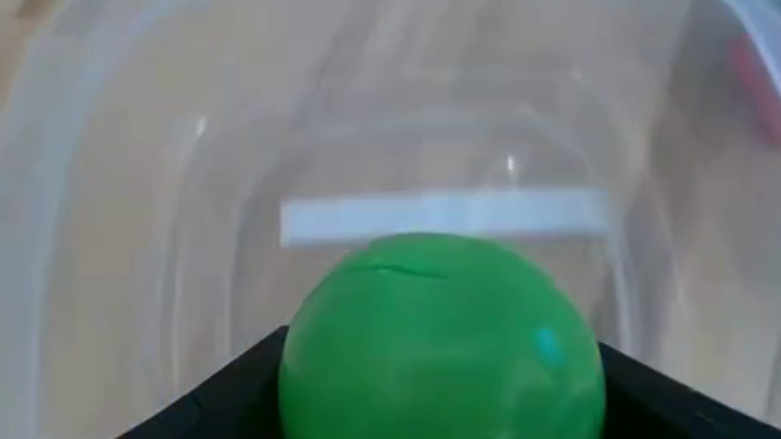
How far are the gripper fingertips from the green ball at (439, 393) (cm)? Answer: 4.0
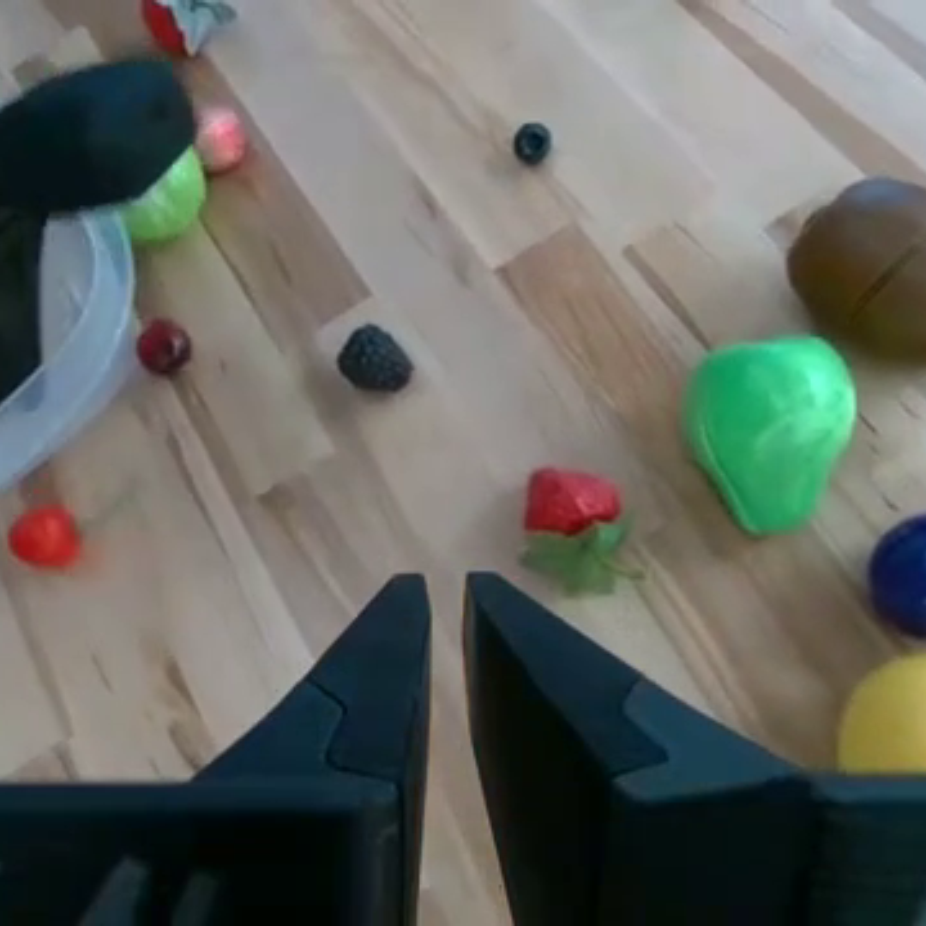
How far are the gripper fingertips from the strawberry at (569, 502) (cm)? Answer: 16.1
